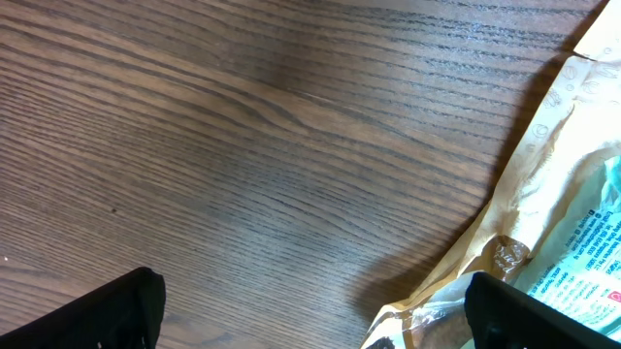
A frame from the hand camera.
How would you describe where the beige packet located at (x=570, y=141) is, relative to the fingers, on all three gripper axes? [inches] Roughly is fine.
Answer: The move is 4 in to the right, 1 in up and 2 in forward.
